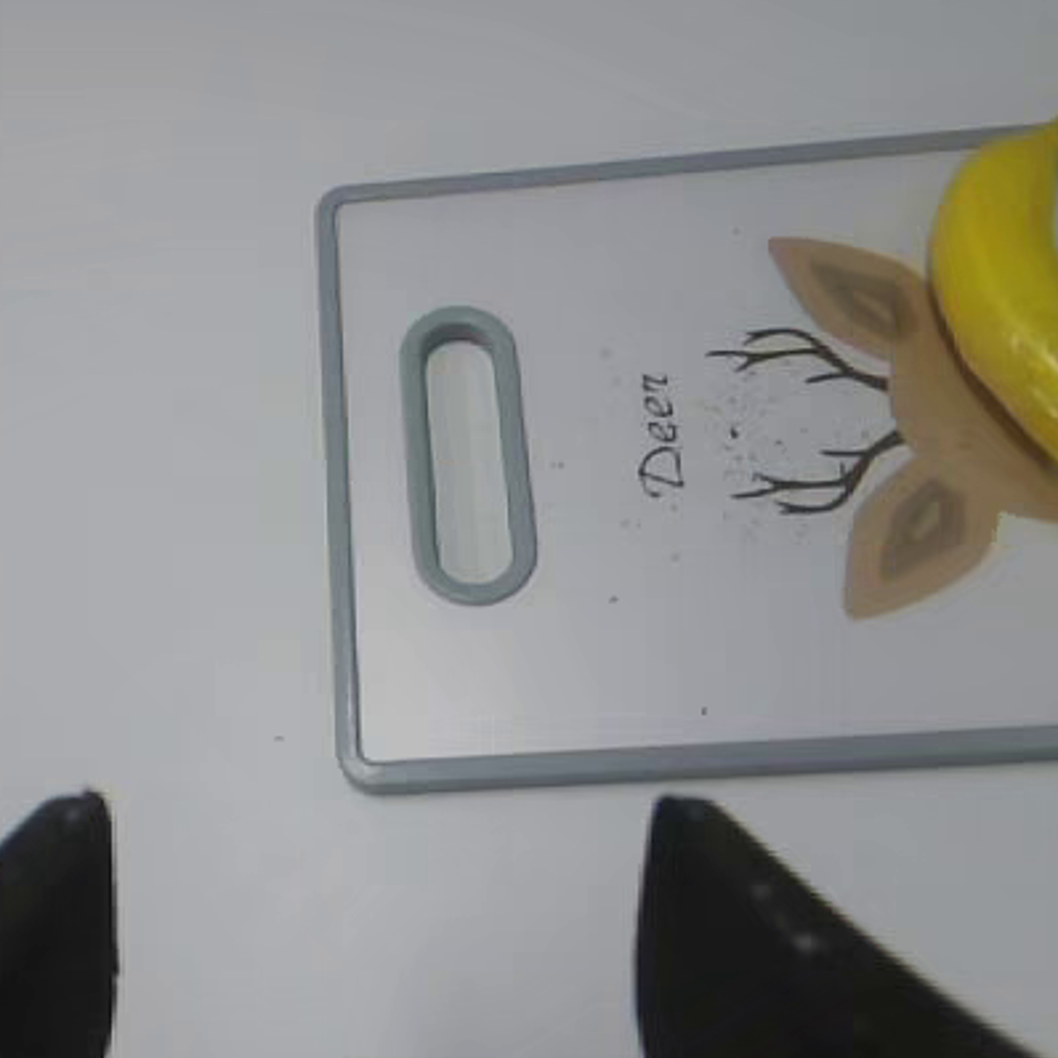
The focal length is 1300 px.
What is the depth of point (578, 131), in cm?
49.0
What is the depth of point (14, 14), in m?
0.538
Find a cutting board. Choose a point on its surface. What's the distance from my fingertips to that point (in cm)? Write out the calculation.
Where the fingertips would meet: pixel (374, 901), depth ≈ 12.0 cm
Cutting board: pixel (689, 509), depth ≈ 42.3 cm
Ahead = object depth − fingertip depth = 42.3 − 12.0 = 30.3 cm
Right of the fingertips ≈ 10.8 cm
Down from the fingertips ≈ -4.5 cm
Total distance = √(ahead² + right² + down²) = √(30.3² + 10.8² + (-4.5)²) = 32.5 cm
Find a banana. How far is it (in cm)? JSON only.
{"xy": [1038, 341], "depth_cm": 40.0}
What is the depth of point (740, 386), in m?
0.439
